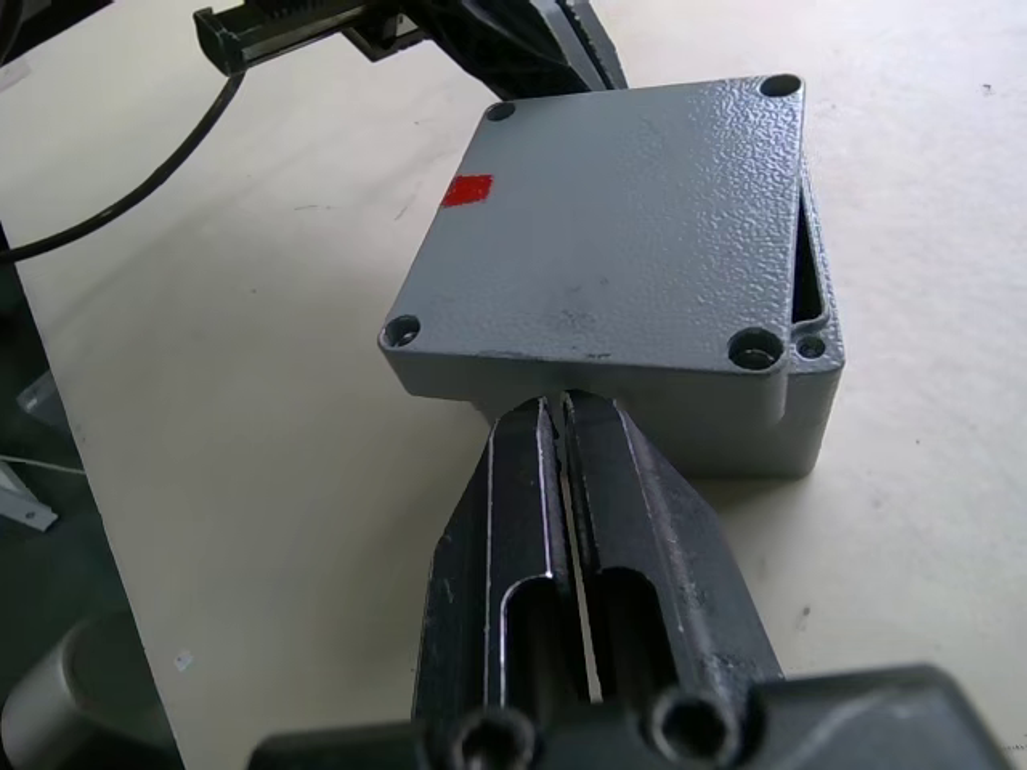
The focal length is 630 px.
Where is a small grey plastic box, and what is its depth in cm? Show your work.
Position in the image: (621, 249)
Edges: (392, 312), (827, 271)
Span in the image = sqrt((827 - 392)^2 + (312 - 271)^2) = 437 px
Physical span ≈ 7.6 cm
Distance = focal length * physical span / span in the image = 630 * 7.6 / 437 = 11.0 cm
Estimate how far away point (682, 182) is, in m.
0.115
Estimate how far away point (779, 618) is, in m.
0.123
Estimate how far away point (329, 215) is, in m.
0.247
